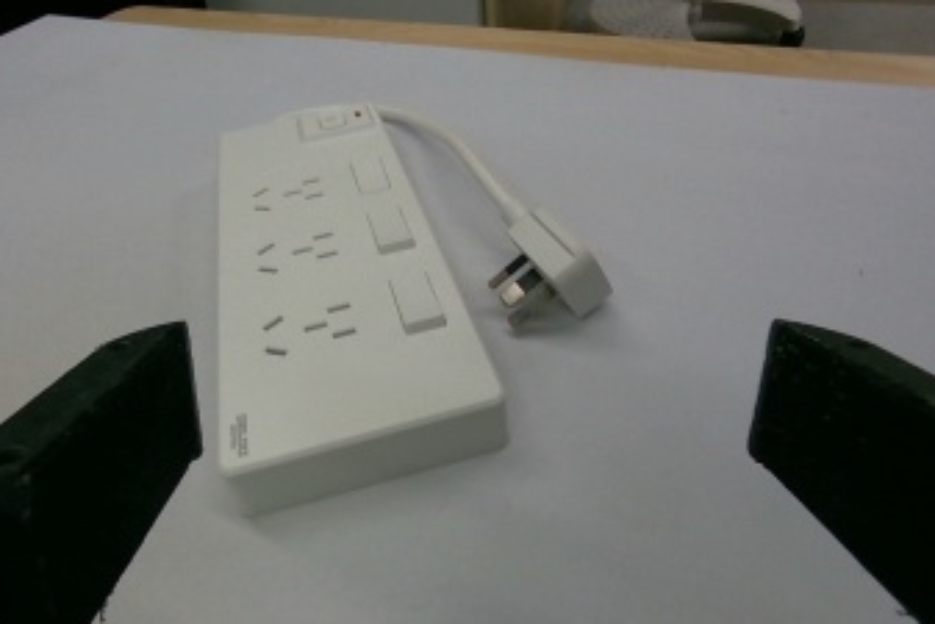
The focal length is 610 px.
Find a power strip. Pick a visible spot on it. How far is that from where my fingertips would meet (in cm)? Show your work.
Where the fingertips would meet: at (465, 337), depth ≈ 11.2 cm
Power strip: at (364, 395), depth ≈ 18.2 cm
Forward = object depth − fingertip depth = 18.2 − 11.2 = 7.0 cm
Right of the fingertips ≈ -2.5 cm
Down from the fingertips ≈ 2.2 cm
Distance = √(forward² + right² + down²) = √(7.0² + (-2.5)² + 2.2²) = 7.8 cm
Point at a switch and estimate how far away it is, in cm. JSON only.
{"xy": [420, 312], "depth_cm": 20.3}
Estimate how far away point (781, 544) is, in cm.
16.0
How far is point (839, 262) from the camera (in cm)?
23.4
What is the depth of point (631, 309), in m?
0.23
